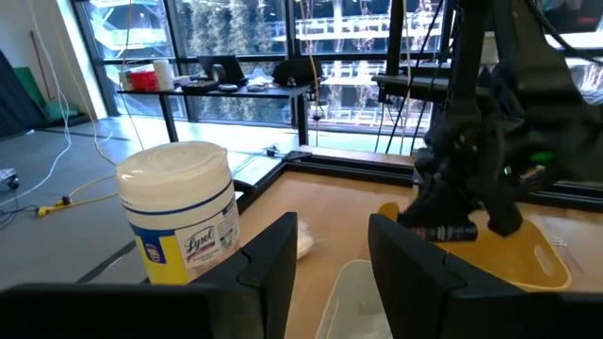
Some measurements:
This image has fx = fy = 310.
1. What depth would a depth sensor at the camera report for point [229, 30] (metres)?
3.48 m
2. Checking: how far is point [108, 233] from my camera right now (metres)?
2.02 m
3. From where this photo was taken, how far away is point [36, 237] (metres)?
2.00 m
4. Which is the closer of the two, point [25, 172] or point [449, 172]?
Point [449, 172]
